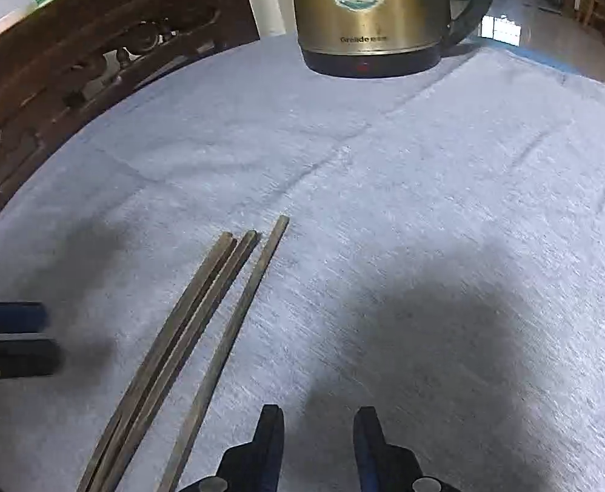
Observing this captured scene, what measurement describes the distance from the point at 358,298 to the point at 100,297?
17.0 cm

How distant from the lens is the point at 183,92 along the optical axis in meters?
0.432

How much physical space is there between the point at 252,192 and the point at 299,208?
0.042m

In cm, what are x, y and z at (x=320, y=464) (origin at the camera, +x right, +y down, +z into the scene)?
(0.7, 9.0, 13.5)

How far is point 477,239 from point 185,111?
32.9 centimetres

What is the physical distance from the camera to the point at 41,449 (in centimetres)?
15.9

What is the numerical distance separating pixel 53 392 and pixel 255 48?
0.499 meters

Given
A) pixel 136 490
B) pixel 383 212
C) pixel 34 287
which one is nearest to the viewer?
pixel 136 490

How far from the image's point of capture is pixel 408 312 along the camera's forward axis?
0.175 meters

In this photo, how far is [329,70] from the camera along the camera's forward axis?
0.366 meters

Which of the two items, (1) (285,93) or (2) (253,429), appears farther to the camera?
(1) (285,93)

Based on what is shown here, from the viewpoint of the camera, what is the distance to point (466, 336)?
6.30 inches

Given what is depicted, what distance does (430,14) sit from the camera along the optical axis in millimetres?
310

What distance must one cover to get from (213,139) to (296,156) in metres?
0.094

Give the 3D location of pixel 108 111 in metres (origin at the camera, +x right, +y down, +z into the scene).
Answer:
(-0.283, -0.212, 0.477)

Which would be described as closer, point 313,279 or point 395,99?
point 313,279

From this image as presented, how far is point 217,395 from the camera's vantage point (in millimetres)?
165

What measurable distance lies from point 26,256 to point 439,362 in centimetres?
35.7

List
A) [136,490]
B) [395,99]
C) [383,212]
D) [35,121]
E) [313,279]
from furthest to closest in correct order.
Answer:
[35,121] > [395,99] > [383,212] > [313,279] > [136,490]

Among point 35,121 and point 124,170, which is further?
point 35,121

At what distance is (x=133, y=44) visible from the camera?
0.520m

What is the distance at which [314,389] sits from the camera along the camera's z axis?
15.8cm

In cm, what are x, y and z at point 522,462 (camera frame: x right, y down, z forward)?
(9.3, 8.6, 11.6)
